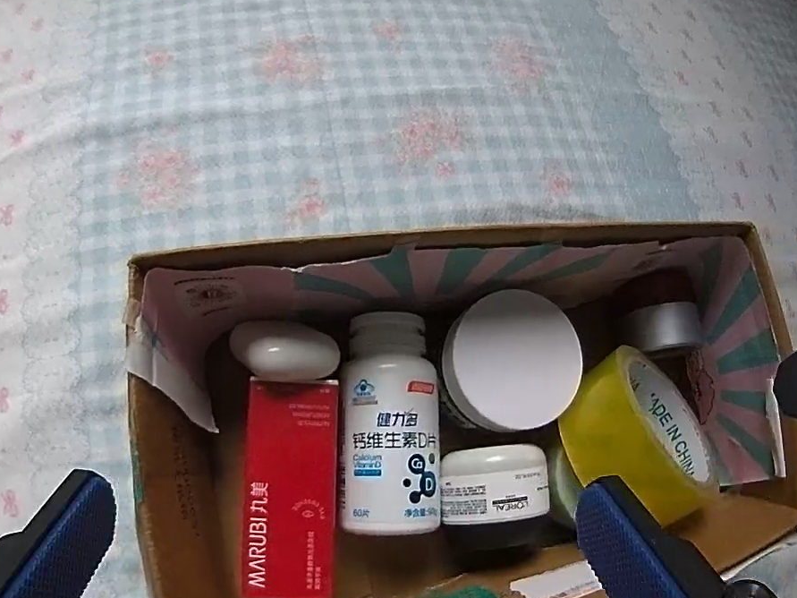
The white vitamin bottle measures 4.4 cm across.
The breadth of the white earbud case is about 2.8 cm.
The range from the camera to the silver jar near 666,323 is 26.8 cm.
The longest measurement of the white earbud case is around 5.0 cm.
Measured from the camera, the yellow tape roll is 21.4 cm away.
The distance separating the red MARUBI box near 289,490 and the white-lidded jar near 512,359 is roughly 11.8 cm.
